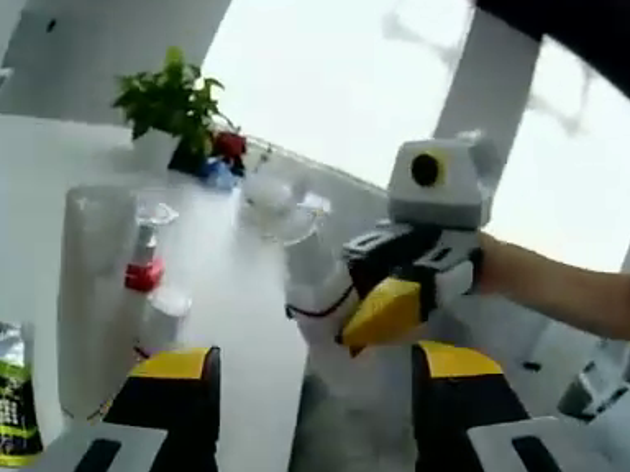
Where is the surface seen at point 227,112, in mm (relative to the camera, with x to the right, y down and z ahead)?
(-608, -849, 2242)

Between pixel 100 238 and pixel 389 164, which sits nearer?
pixel 100 238

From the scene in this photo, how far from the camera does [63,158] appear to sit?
691mm

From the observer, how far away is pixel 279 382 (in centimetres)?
35.2

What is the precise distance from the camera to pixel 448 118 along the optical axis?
2176mm

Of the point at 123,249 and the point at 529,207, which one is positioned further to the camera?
the point at 529,207

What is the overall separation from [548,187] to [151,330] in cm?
278.6

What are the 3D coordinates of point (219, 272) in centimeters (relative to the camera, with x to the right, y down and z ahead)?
(-15.3, 6.1, 54.4)

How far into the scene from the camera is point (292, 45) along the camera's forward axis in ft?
7.018

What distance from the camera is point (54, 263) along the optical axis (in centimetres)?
34.2

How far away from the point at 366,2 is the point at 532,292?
246.2cm

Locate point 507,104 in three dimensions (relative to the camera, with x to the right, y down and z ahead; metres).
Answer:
(1.419, -0.922, 2.119)

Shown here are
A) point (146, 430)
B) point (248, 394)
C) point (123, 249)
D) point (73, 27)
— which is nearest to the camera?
point (146, 430)

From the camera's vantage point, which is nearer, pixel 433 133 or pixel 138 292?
pixel 138 292

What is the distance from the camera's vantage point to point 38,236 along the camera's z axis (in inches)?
14.44

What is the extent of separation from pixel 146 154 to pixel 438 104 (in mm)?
1991

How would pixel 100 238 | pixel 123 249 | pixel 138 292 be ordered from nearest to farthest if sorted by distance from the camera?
pixel 100 238, pixel 123 249, pixel 138 292

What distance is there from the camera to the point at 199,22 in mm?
2063

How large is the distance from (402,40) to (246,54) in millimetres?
1113

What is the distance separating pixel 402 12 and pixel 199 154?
6.329ft

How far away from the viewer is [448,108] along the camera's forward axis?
2.162 metres

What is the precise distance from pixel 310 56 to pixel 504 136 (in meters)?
1.501

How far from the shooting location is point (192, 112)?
949mm
